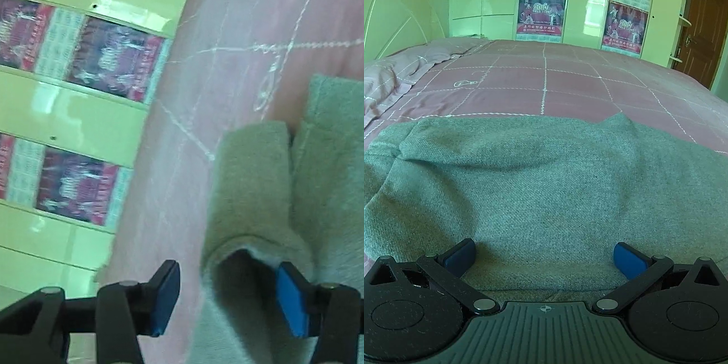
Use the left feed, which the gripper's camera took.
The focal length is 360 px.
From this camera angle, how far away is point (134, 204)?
1.043 metres

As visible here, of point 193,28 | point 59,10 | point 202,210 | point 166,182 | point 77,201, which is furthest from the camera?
point 77,201

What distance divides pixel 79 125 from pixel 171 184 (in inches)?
58.53

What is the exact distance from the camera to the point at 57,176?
198.7 centimetres

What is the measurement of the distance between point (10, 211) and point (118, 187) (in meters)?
0.691

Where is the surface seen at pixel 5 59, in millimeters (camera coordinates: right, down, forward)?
(-1004, -677, 1756)

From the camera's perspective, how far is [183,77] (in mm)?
766

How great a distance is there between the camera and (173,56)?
43.80 inches

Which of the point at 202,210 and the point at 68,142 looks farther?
the point at 68,142

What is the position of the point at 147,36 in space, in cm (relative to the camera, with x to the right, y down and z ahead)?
(-20.4, -79.1, 185.4)

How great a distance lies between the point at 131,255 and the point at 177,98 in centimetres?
37.7

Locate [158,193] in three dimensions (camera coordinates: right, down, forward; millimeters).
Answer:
(-45, 23, 691)

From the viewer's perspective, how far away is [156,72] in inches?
75.57

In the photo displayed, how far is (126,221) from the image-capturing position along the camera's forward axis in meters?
1.126

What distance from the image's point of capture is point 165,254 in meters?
0.521

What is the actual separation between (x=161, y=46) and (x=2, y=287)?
1805 mm

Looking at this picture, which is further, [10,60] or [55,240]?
[55,240]

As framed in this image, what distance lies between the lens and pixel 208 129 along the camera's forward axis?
17.71 inches

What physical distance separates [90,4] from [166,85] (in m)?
1.095

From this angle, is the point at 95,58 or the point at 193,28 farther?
the point at 95,58

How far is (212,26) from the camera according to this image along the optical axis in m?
0.605

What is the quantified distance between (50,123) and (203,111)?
161.1 centimetres

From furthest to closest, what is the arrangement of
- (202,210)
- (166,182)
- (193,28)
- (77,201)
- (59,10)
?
1. (77,201)
2. (59,10)
3. (193,28)
4. (166,182)
5. (202,210)
